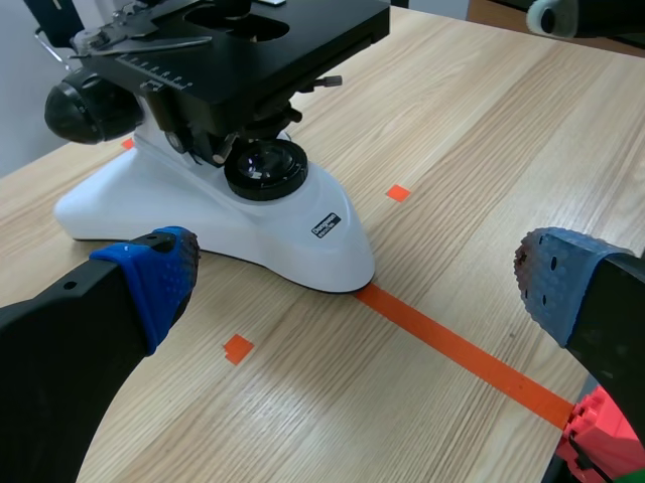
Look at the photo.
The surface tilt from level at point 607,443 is 78 degrees.
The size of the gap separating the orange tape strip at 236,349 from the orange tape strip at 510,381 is 9.1 cm.
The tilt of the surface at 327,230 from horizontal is 20 degrees.
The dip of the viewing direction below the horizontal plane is 49 degrees.
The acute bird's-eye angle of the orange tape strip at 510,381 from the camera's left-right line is 40 degrees.
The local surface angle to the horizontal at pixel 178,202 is 23 degrees.
